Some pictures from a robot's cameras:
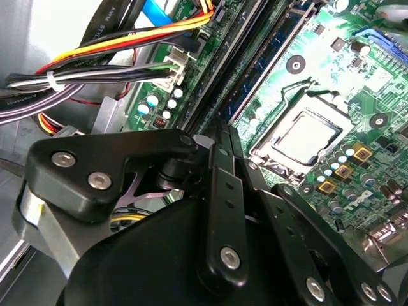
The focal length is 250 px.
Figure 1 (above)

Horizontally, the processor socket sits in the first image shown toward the right.
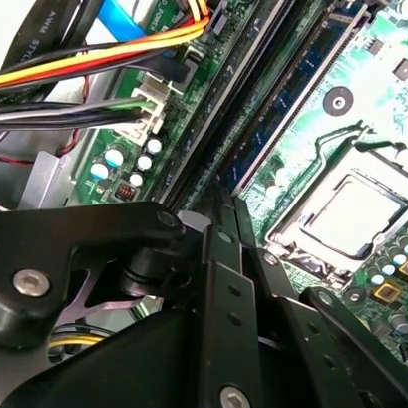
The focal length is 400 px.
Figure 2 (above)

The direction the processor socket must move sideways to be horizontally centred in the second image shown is left.
